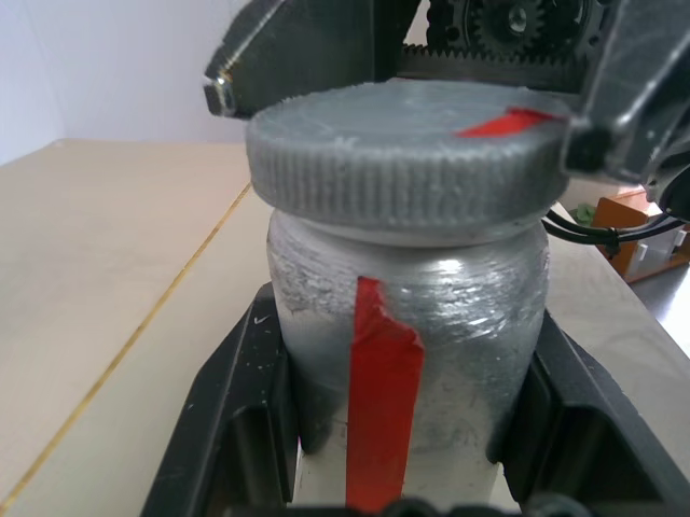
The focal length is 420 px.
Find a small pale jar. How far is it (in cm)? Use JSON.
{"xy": [405, 357], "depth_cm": 5.6}
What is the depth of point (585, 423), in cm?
5.8
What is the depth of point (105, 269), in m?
0.366
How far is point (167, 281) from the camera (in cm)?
34.7
